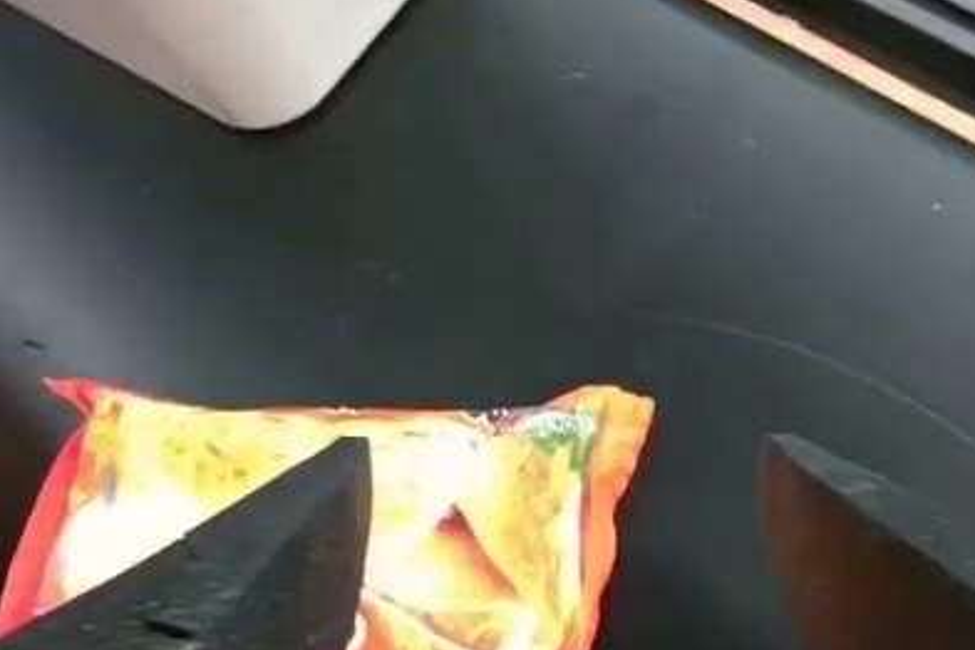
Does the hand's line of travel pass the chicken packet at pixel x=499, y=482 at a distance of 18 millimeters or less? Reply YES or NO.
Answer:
NO
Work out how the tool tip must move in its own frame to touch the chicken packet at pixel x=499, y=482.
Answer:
12 millimeters left, then 30 millimeters down, then 51 millimeters forward
